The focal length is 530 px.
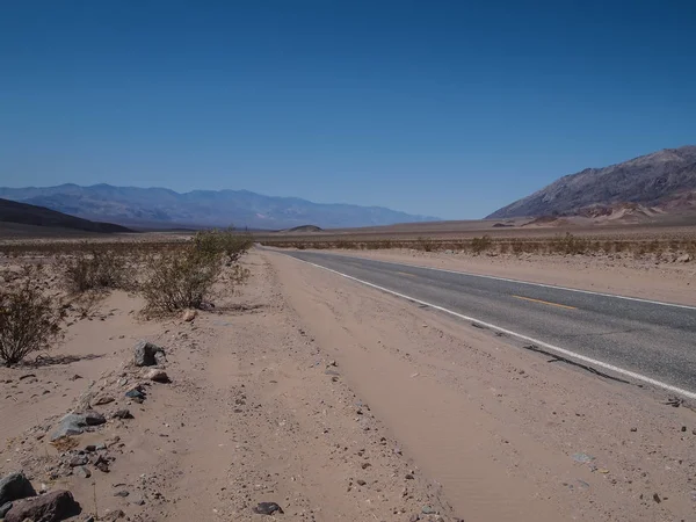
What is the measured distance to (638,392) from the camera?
5.80m

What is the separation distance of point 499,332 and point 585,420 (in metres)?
4.20

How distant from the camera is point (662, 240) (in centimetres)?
4941

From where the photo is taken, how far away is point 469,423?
494 centimetres

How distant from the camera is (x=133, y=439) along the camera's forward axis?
4.21 meters

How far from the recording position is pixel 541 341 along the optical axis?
840 centimetres

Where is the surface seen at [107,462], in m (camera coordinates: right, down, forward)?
(-1.71, 1.43, 3.73)

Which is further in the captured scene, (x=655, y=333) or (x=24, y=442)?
(x=655, y=333)

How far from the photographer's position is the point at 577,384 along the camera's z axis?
611 cm

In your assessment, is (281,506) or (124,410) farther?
(124,410)

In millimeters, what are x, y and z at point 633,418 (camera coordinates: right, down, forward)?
(2738, 1505, 5031)

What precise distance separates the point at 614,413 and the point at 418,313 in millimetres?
6208

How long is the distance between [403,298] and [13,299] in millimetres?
8648

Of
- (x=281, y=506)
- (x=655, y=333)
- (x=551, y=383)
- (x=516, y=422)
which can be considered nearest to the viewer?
(x=281, y=506)

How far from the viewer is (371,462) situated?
13.2ft

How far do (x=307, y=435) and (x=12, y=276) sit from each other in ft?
62.8

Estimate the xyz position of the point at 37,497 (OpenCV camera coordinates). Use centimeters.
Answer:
(-182, 139, 309)

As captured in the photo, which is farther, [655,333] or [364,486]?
[655,333]

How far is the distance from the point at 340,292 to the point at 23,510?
11964mm

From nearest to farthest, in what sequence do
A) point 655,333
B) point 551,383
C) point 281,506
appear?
point 281,506, point 551,383, point 655,333

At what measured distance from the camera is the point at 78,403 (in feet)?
17.3

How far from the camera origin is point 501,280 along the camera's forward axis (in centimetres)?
1795

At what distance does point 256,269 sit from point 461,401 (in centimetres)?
1885
